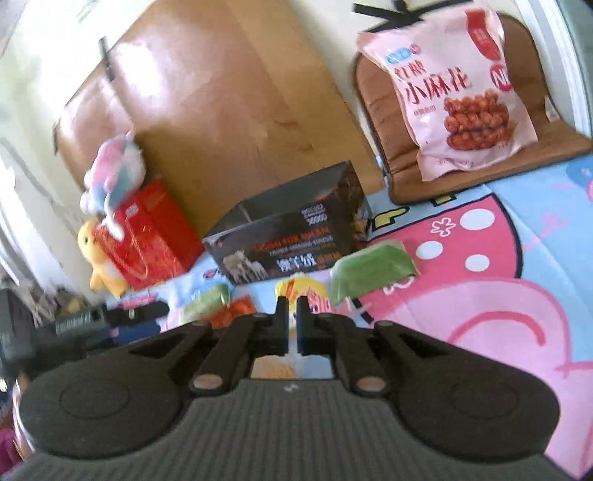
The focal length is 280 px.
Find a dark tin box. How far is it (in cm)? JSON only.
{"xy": [299, 226], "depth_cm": 30.3}
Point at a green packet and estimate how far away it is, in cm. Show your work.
Position in the image: (381, 264)
Endpoints: (329, 284), (408, 255)
Span in the image = sqrt((408 - 329)^2 + (284 - 255)^2) = 84 px
Real span ≈ 8.2 cm
Distance from the camera = focal length * real span / span in the image = 280 * 8.2 / 84 = 27.3 cm
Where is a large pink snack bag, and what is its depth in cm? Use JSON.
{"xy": [466, 117], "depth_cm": 28.2}
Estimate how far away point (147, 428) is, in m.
0.04
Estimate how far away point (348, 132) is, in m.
0.45
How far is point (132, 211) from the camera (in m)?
0.49
